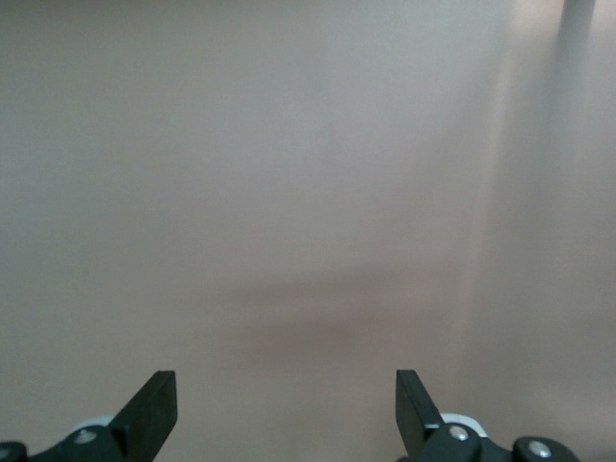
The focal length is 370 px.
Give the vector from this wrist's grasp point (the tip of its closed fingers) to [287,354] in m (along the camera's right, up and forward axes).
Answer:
(-0.030, -0.141, 0.469)

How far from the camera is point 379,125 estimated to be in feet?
1.905

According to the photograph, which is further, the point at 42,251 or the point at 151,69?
the point at 42,251

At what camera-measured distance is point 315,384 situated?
2.097 ft

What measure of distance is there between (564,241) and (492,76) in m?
0.288

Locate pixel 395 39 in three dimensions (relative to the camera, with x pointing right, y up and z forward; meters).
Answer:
(0.128, 0.297, 0.564)

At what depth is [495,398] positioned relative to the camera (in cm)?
63.5

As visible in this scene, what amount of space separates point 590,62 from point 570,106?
0.225 ft

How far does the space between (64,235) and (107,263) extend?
84 millimetres

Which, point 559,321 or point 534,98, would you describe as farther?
point 559,321

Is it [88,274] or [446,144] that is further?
[88,274]

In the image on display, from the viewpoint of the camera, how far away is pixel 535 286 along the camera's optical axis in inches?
24.03

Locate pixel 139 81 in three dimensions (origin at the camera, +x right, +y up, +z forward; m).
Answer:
(-0.268, 0.240, 0.578)

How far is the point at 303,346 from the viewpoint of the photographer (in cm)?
63.1

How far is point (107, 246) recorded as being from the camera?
61.4 cm

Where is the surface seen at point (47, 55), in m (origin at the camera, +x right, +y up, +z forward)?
(-0.409, 0.279, 0.575)

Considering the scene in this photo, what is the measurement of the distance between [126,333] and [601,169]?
2.693 ft

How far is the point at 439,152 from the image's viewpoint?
1.917 feet

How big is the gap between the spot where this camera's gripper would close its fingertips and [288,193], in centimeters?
45.2

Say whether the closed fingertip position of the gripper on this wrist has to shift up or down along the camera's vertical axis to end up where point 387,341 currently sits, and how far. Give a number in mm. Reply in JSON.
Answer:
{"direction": "down", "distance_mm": 116}

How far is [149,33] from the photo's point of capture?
1.865 ft

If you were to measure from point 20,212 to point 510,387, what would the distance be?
0.872 metres

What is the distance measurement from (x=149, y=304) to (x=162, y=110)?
31.9 cm

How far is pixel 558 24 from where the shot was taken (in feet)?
1.826

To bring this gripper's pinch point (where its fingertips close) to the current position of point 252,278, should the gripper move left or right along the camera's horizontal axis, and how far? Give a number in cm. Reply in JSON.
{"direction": "left", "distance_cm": 8.6}
